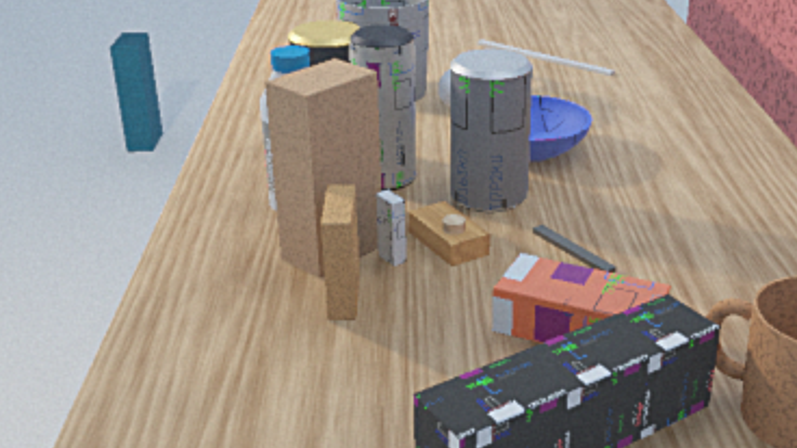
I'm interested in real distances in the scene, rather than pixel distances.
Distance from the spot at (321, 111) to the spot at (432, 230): 14cm
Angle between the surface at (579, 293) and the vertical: 90 deg
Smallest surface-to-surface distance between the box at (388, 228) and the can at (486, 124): 9cm
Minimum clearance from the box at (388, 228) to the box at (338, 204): 3cm
